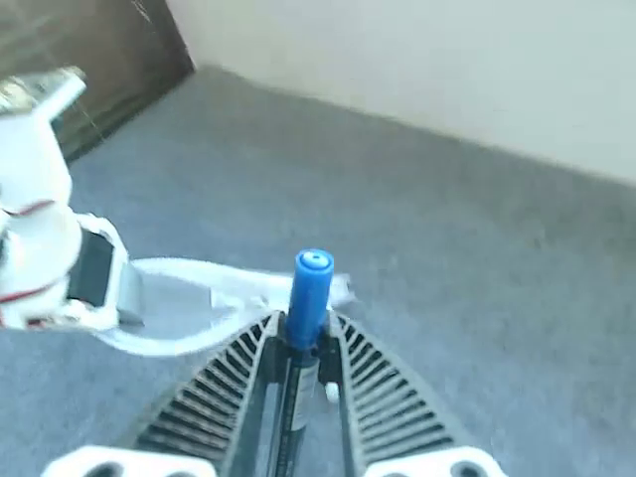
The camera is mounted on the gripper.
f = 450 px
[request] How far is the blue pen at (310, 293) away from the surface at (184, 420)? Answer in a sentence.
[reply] The blue pen at (310, 293) and the surface at (184, 420) are 1.7 inches apart.
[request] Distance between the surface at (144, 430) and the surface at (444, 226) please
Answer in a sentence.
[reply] Measured in 3D, the distance from the surface at (144, 430) to the surface at (444, 226) is 16.0 inches.
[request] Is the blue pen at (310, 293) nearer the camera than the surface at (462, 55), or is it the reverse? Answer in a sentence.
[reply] Weighing the blue pen at (310, 293) against the surface at (462, 55) for camera distance, the nearer is the blue pen at (310, 293).
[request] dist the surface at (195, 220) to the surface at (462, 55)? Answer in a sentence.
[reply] Measured in 3D, the distance from the surface at (195, 220) to the surface at (462, 55) is 13.4 inches.
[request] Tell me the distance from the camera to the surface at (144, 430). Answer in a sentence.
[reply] Measured from the camera, the surface at (144, 430) is 3.2 inches away.
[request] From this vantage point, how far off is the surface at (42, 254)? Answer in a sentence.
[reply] The photo places the surface at (42, 254) at a depth of 7.7 inches.
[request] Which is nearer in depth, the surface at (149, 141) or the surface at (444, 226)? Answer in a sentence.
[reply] The surface at (149, 141) and the surface at (444, 226) differ in depth, and the closer of them is the surface at (444, 226).
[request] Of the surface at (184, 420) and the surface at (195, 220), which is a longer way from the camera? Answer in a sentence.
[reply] Depth comparison of the surface at (184, 420) and the surface at (195, 220): the farther is the surface at (195, 220).
